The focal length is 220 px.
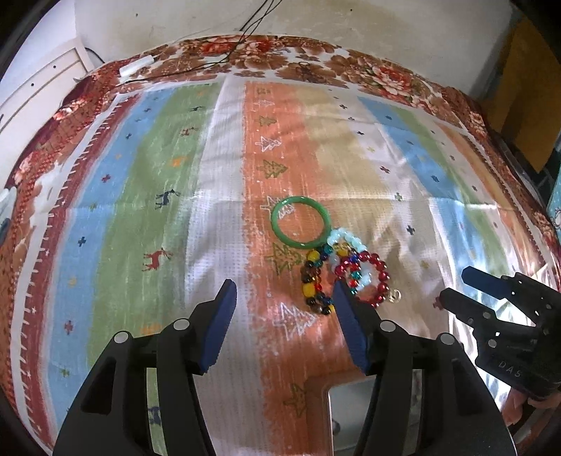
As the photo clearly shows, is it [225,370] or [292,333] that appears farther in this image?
[292,333]

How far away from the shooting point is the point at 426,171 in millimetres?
362

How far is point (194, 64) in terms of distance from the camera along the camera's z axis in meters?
0.50

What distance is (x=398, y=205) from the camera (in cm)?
29.4

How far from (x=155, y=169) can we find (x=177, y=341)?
290 millimetres

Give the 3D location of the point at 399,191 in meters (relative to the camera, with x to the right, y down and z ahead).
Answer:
(0.186, -0.065, 0.310)

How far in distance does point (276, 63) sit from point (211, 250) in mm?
659

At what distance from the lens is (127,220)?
22.1 centimetres

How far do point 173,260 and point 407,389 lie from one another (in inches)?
8.88

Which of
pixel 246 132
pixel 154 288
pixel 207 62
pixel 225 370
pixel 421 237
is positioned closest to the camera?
pixel 225 370

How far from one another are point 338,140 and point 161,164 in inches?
11.98

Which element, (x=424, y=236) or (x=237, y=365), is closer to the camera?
(x=237, y=365)

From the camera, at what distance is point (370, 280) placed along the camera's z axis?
22.5 cm

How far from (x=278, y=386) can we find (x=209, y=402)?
6.5 centimetres

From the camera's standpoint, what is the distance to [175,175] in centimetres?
26.9

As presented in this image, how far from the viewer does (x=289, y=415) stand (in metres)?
0.14

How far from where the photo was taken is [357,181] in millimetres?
308

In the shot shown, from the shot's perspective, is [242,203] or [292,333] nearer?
[292,333]

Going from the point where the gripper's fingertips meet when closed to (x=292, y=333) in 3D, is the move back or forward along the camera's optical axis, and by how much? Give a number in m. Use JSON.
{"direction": "forward", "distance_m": 0.058}

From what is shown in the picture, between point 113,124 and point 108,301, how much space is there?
16.03 inches

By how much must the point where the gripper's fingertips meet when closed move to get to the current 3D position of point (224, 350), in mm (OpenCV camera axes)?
(-54, 72, 38)

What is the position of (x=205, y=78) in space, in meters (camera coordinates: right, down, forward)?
(-0.219, -0.429, 0.461)

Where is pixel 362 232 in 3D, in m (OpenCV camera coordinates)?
(0.099, 0.000, 0.263)

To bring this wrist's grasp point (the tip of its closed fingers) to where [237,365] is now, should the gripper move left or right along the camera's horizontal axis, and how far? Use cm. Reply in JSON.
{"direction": "left", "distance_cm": 4.2}

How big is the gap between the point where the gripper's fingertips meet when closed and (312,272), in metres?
0.10

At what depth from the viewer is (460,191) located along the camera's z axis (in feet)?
1.17

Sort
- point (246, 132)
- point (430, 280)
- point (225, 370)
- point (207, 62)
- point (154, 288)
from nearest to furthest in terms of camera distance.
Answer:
1. point (225, 370)
2. point (154, 288)
3. point (430, 280)
4. point (246, 132)
5. point (207, 62)
